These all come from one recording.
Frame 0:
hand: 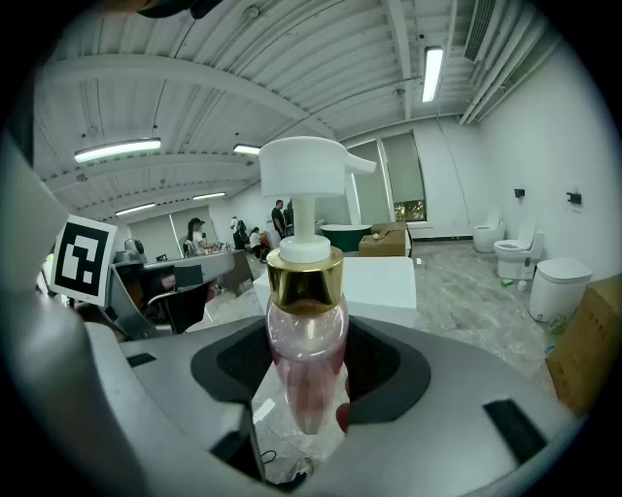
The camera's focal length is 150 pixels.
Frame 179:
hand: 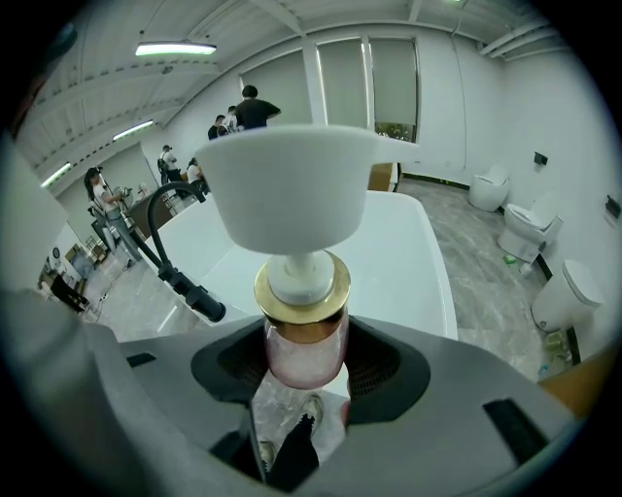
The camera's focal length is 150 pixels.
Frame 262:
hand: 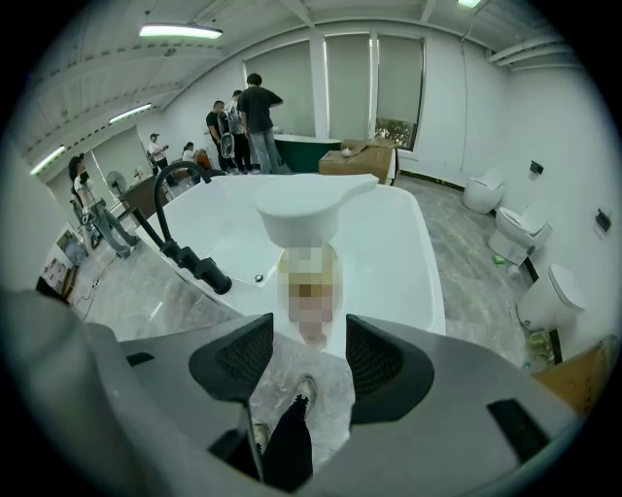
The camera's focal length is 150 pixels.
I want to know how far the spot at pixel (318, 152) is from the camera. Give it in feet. approx. 6.6 feet
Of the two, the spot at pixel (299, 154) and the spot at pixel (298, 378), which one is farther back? the spot at pixel (299, 154)
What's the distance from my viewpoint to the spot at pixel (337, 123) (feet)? approx. 6.9 feet
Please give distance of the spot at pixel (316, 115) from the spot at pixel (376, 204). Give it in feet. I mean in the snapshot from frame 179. approx. 8.3 feet
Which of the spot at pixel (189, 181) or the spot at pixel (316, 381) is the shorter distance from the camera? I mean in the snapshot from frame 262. the spot at pixel (316, 381)
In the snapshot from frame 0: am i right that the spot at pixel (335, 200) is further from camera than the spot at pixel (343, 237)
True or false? true
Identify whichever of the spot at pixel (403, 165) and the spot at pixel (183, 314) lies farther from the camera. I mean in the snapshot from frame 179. the spot at pixel (403, 165)
